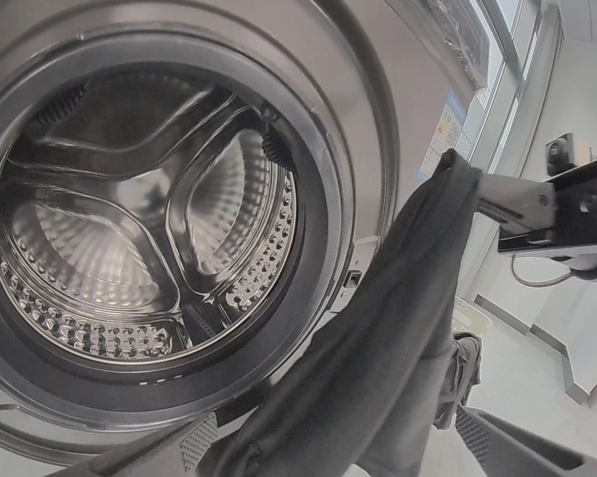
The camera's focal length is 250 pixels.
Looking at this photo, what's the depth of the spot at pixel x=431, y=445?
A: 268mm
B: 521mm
B
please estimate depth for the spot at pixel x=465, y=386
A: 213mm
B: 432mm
B
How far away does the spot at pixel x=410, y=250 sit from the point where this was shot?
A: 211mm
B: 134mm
B
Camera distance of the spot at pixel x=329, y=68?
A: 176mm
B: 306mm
A
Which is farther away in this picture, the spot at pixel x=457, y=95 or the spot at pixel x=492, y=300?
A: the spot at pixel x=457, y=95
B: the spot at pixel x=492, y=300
B
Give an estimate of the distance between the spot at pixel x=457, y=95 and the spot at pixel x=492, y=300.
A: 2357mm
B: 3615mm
A
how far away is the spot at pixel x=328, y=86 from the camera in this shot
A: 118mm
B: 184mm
B
